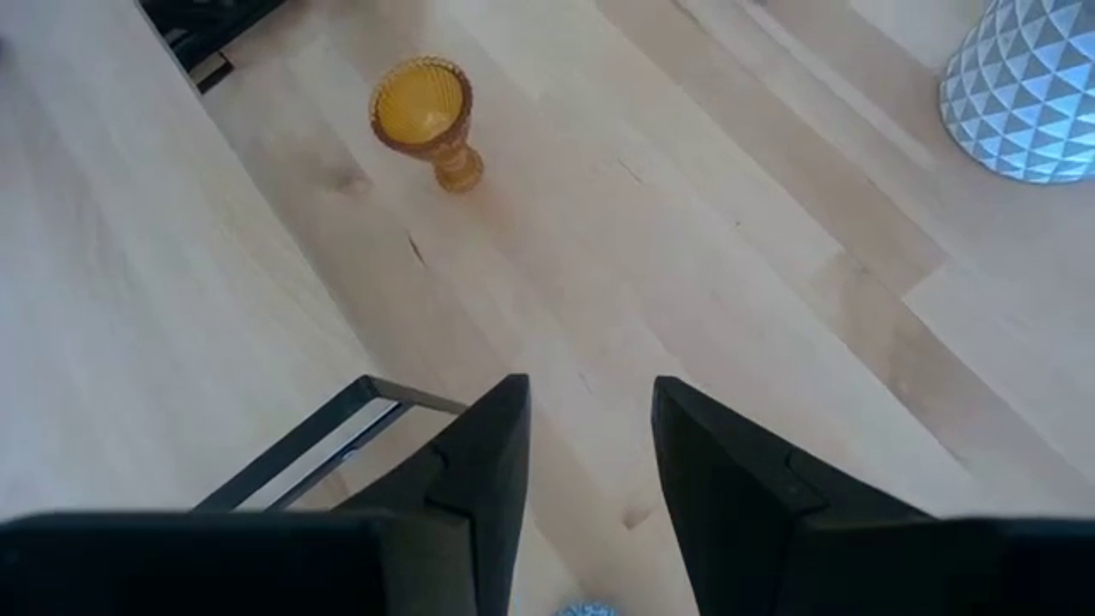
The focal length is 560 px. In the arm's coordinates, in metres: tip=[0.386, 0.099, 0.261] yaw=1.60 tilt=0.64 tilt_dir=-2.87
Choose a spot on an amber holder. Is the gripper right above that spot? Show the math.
Amber holder: pixel (421, 113)
Going straight down, the gripper lands at: (633, 438)
Offset right in the image ≈ -0.128 m
Offset up in the image ≈ 0.206 m
Image right, in the arm's axes = (cos(yaw), sin(yaw)) = (cos(1.60), sin(1.60)) = (-0.029, 1.000)
Image up, in the arm's axes = (-sin(yaw), cos(yaw)) = (-1.000, -0.029)
Move = offset right × image right + offset up × image up = -0.128 × (-0.029, 1.000) + 0.206 × (-1.000, -0.029) = (-0.202, -0.134) m
Target = tip + move = (0.386, 0.099) + (-0.202, -0.134) = (0.184, -0.035) m
Distance to move = √((-0.202)² + (-0.134)²) = 0.242 m
Lined up (within 0.02 m)? 0.242 ≥ 0.02, so no
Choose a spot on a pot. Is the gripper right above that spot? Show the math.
Pot: pixel (1030, 94)
Going straight down, the gripper lands at: (633, 438)
Offset right in the image ≈ 0.237 m
Offset up in the image ≈ 0.190 m
Image right, in the arm's axes = (cos(yaw), sin(yaw)) = (cos(1.60), sin(1.60)) = (-0.029, 1.000)
Image up, in the arm's axes = (-sin(yaw), cos(yaw)) = (-1.000, -0.029)
Move = offset right × image right + offset up × image up = 0.237 × (-0.029, 1.000) + 0.190 × (-1.000, -0.029) = (-0.197, 0.231) m
Target = tip + move = (0.386, 0.099) + (-0.197, 0.231) = (0.189, 0.330) m
Distance to move = √((-0.197)² + 0.231²) = 0.304 m
Lined up (within 0.02 m)? 0.304 ≥ 0.02, so no
